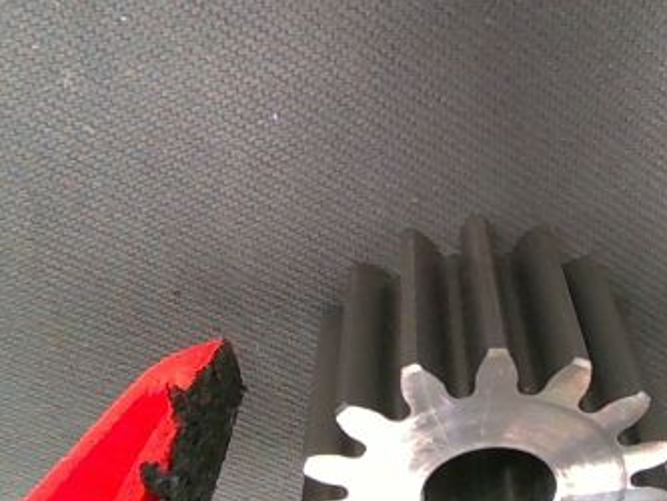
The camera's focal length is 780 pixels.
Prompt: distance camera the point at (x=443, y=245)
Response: The camera is 9.8 centimeters from the point at (x=443, y=245).

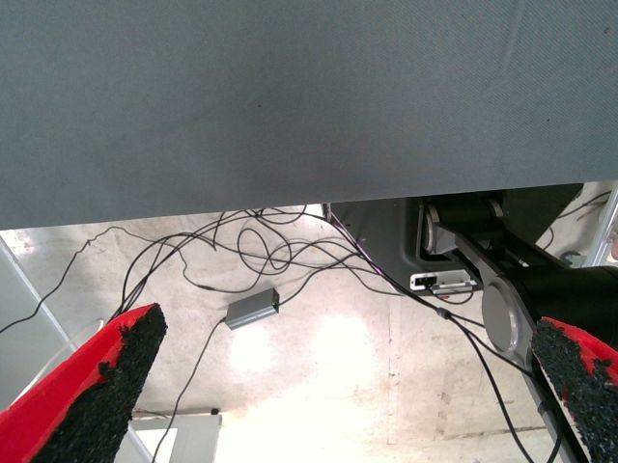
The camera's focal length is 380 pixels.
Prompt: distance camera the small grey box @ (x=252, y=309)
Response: The camera is 149.1 centimeters from the small grey box @ (x=252, y=309).

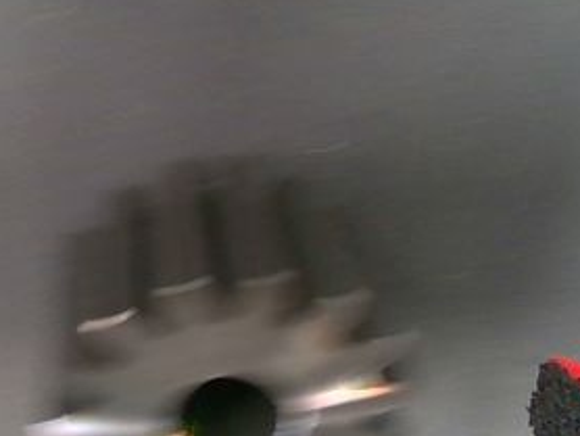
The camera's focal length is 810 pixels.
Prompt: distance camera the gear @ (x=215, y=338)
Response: The camera is 8.4 centimeters from the gear @ (x=215, y=338).

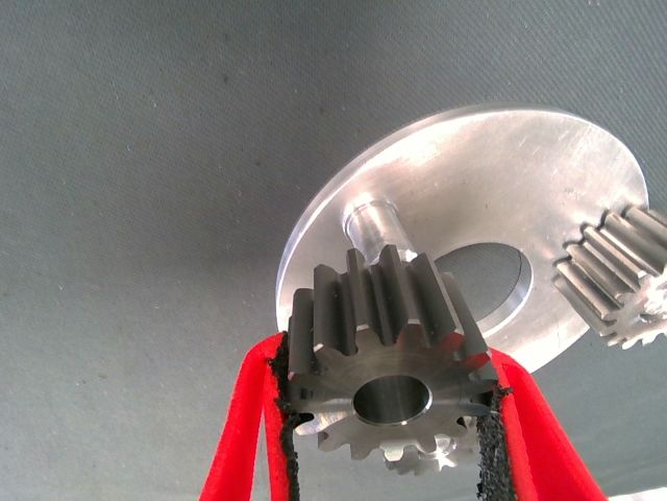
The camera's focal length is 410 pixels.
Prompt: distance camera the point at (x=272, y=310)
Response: The camera is 14.2 centimeters from the point at (x=272, y=310).

